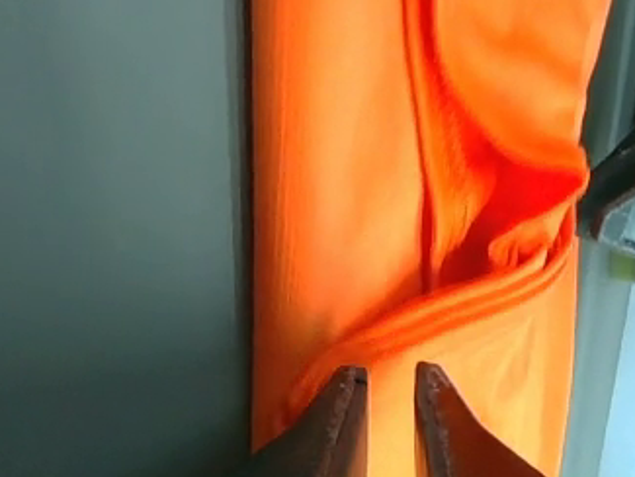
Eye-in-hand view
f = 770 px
Query: What depth would a depth sensor at the camera report for the orange t-shirt at (469, 47)?
Result: 6.1 inches
Query: I want to know how far the spot at (79, 71) is from the camera.
Result: 3.3 inches
Query: Give me the depth of the spot at (43, 366).
Result: 3.4 inches
Query: how far between the orange t-shirt at (469, 47) and the spot at (520, 219)
Result: 1.7 inches
Query: Has the spot at (149, 272) got more than 5.5 inches of space between it and the camera?
Result: no
Query: Which is the closer of the two, the spot at (442, 454) or the spot at (520, 219)?
Result: the spot at (442, 454)
